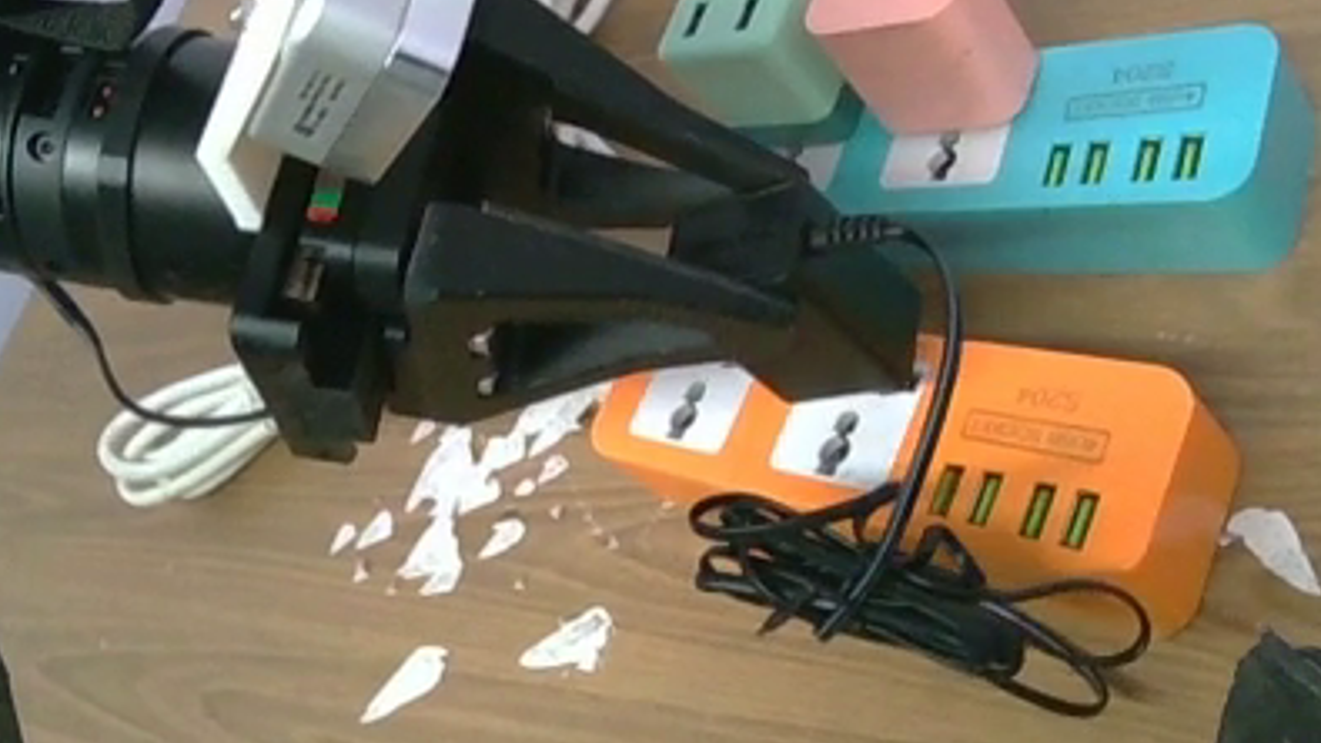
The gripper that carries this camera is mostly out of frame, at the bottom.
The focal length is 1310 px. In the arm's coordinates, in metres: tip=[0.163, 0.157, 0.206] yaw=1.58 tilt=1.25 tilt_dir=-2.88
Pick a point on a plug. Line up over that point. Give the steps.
Plug: at (877, 319)
Spot straight below the gripper: below the picture
Offset right in the picture ≈ -0.031 m
Offset up in the picture ≈ 0.136 m
Picture right, in the arm's axes = (cos(yaw), sin(yaw)) = (cos(1.58), sin(1.58)) = (-0.009, 1.000)
Picture up, in the arm's axes = (-sin(yaw), cos(yaw)) = (-1.000, -0.009)
Move = offset right · picture right + offset up · picture up = -0.031 · (-0.009, 1.000) + 0.136 · (-1.000, -0.009) = (-0.136, -0.032) m
Goal = tip + move = (0.163, 0.157) + (-0.136, -0.032) = (0.027, 0.125) m
Distance to move = √((-0.136)² + (-0.032)²) = 0.140 m
Lined up already (within 0.02 m)? 0.140 ≥ 0.02, so no
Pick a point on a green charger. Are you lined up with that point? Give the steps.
Green charger: at (747, 41)
Spot straight below the gripper: below the picture
Offset right in the picture ≈ -0.048 m
Offset up in the picture ≈ 0.229 m
Picture right, in the arm's axes = (cos(yaw), sin(yaw)) = (cos(1.58), sin(1.58)) = (-0.009, 1.000)
Picture up, in the arm's axes = (-sin(yaw), cos(yaw)) = (-1.000, -0.009)
Move = offset right · picture right + offset up · picture up = -0.048 · (-0.009, 1.000) + 0.229 · (-1.000, -0.009) = (-0.229, -0.050) m
Goal = tip + move = (0.163, 0.157) + (-0.229, -0.050) = (-0.066, 0.107) m
Distance to move = √((-0.229)² + (-0.050)²) = 0.234 m
Lined up (within 0.02 m)? 0.234 ≥ 0.02, so no
